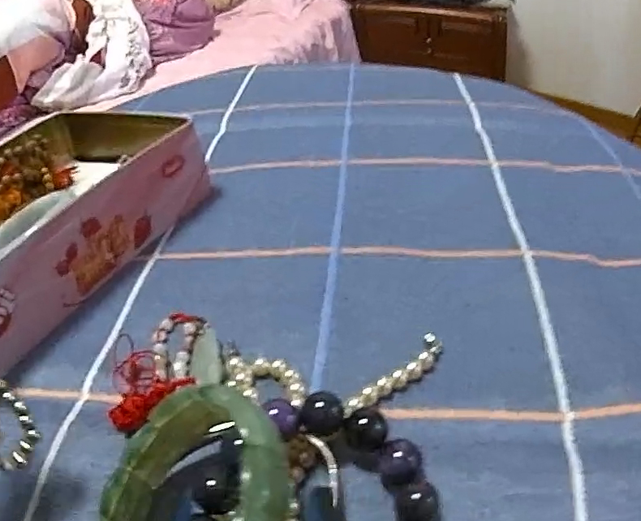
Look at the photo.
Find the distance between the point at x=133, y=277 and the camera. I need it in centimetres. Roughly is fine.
24
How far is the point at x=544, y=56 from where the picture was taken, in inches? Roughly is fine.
72
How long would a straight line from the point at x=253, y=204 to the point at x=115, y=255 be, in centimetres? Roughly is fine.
8
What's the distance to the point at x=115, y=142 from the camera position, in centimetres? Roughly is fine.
32
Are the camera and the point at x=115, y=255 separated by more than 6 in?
yes
